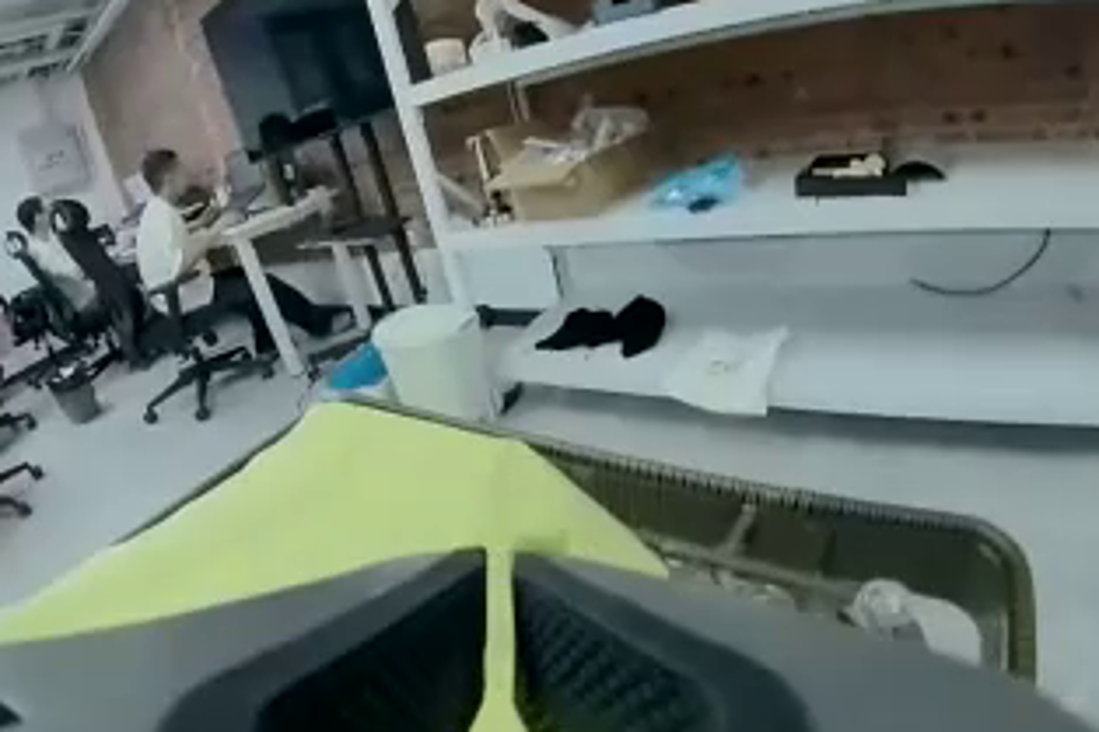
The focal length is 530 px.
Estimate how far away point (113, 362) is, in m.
3.344
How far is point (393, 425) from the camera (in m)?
0.478
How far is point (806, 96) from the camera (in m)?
1.354
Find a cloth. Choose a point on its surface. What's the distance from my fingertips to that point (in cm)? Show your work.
Where the fingertips would meet: pixel (464, 551), depth ≈ 10.7 cm
Cloth: pixel (719, 369), depth ≈ 123.4 cm
Ahead = object depth − fingertip depth = 123.4 − 10.7 = 112.7 cm
Right of the fingertips ≈ 55.3 cm
Down from the fingertips ≈ 11.0 cm
Distance = √(ahead² + right² + down²) = √(112.7² + 55.3² + 11.0²) = 126.0 cm
